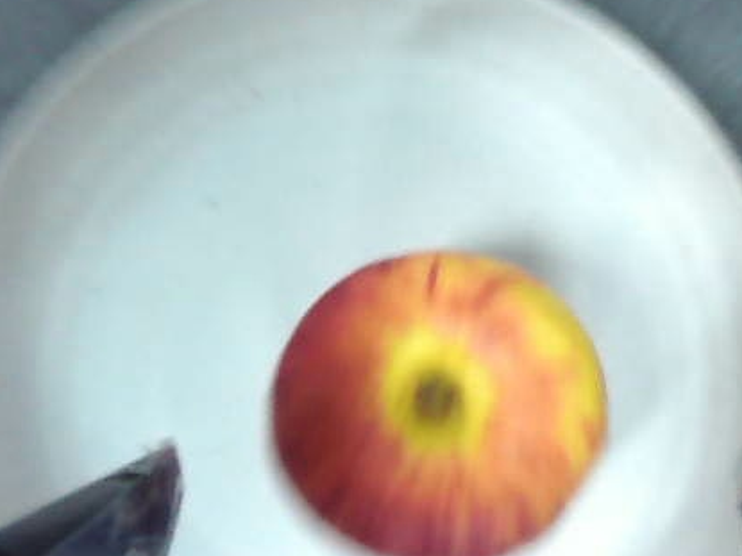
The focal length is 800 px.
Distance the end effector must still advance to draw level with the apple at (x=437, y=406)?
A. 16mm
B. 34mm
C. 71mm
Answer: A
